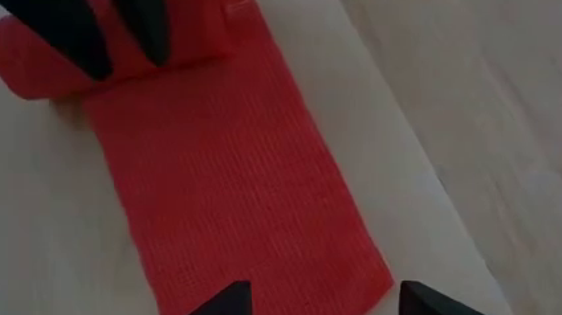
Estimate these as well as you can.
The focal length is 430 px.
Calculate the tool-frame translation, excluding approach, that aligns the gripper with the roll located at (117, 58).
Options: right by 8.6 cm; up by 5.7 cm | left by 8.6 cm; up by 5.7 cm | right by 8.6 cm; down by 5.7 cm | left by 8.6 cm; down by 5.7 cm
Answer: left by 8.6 cm; up by 5.7 cm
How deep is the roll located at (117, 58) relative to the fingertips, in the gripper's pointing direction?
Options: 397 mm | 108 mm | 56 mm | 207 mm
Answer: 108 mm
